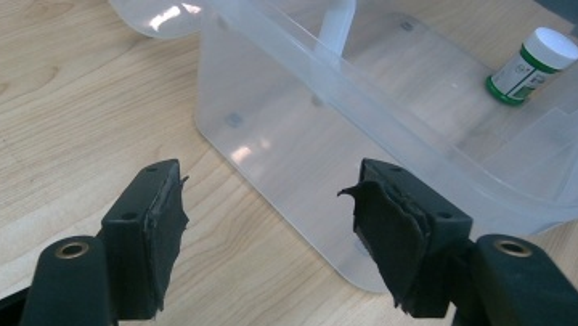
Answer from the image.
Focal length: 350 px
Query: Give your best guess for how wide the small bottle is.
(1) 33 mm
(2) 68 mm
(3) 142 mm
(4) 16 mm
Result: 1
